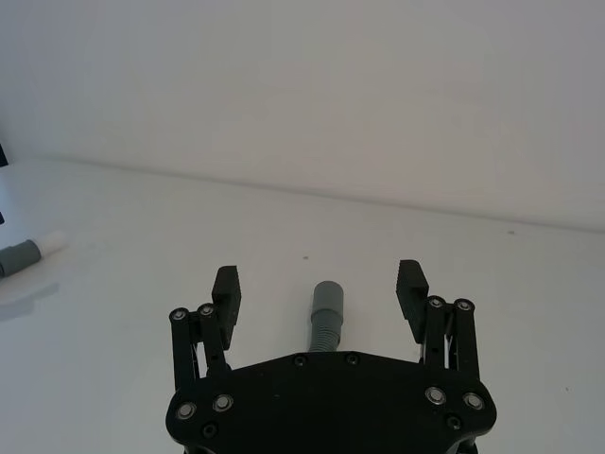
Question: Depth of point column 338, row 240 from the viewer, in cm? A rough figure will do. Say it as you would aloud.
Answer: Forty-five centimetres.

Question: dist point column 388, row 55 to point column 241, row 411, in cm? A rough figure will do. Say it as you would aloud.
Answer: Forty-two centimetres.

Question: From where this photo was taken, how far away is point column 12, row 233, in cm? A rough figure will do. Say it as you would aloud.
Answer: Forty-four centimetres.

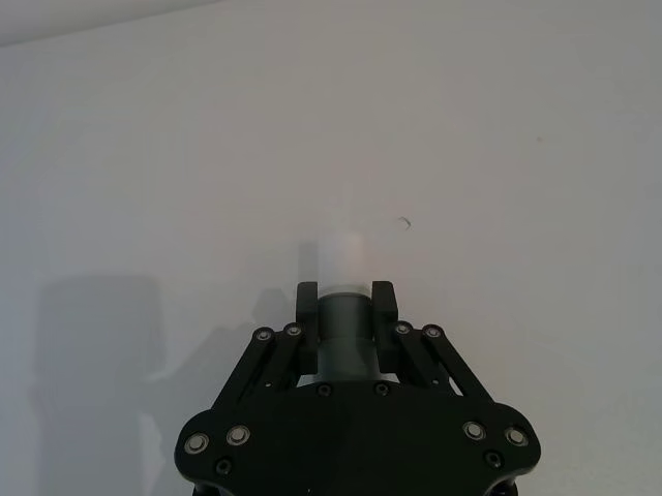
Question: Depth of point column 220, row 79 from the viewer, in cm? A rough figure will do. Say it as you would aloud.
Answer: Twenty-two centimetres.

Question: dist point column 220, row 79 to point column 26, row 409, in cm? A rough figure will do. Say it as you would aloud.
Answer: Eighteen centimetres.

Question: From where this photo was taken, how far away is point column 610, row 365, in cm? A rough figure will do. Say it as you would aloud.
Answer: Sixteen centimetres.

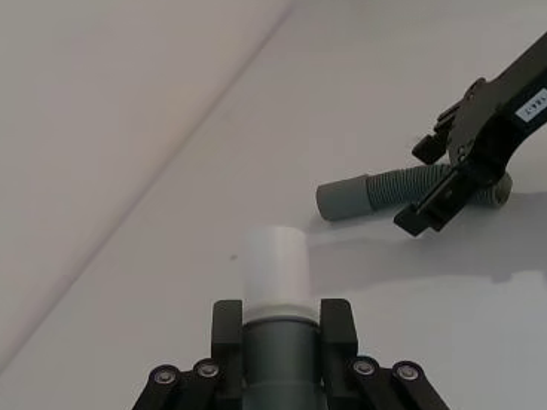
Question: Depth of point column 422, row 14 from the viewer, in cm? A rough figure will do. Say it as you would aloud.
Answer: Sixty-five centimetres.

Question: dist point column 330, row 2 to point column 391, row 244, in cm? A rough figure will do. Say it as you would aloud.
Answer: Fifty-two centimetres.

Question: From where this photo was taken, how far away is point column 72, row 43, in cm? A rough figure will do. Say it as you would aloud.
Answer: Fifty-one centimetres.

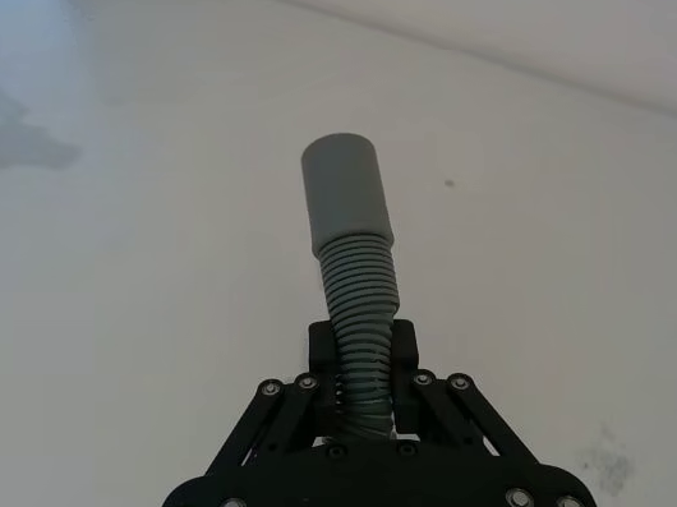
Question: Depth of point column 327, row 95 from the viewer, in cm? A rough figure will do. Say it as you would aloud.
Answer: Thirty-seven centimetres.

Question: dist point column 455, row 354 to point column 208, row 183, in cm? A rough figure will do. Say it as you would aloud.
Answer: Eighteen centimetres.

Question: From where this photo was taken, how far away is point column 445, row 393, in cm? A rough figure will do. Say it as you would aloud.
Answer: Fifteen centimetres.

